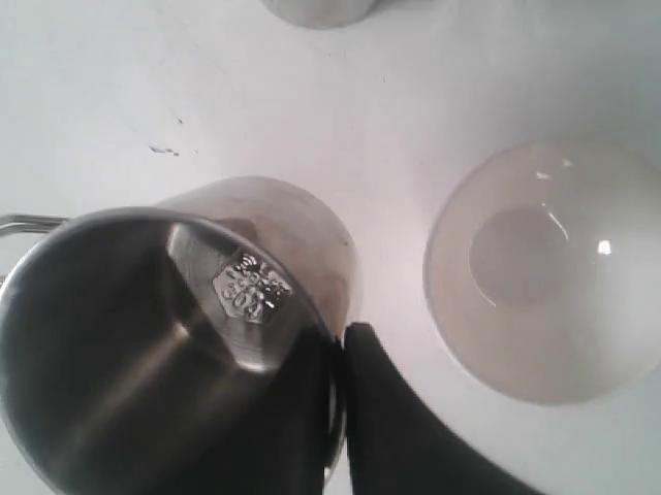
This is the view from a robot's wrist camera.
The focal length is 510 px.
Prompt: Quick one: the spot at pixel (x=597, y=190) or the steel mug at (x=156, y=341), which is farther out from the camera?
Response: I think the spot at pixel (x=597, y=190).

